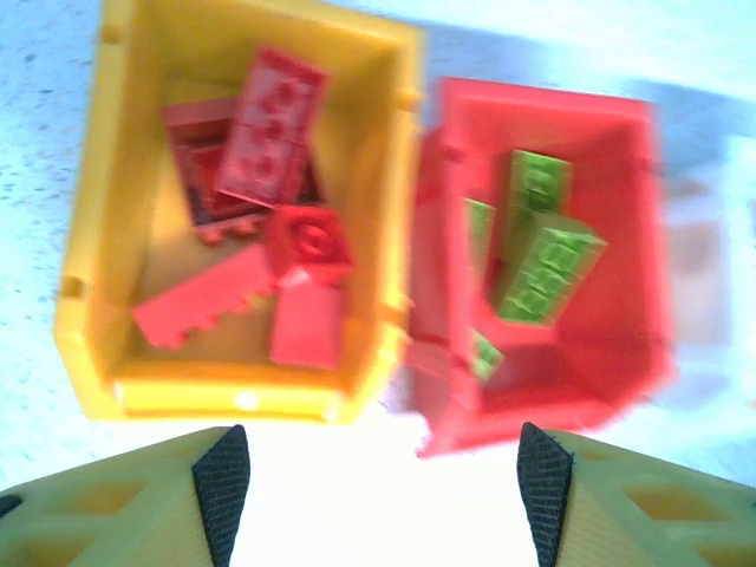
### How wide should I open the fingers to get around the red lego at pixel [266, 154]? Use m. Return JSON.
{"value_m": 0.031}

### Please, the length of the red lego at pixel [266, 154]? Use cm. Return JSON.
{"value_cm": 6.3}

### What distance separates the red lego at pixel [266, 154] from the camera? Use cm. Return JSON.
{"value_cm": 19.9}

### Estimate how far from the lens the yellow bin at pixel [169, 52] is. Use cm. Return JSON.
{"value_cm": 20.9}

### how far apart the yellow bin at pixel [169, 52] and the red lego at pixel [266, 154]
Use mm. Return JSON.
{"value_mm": 69}

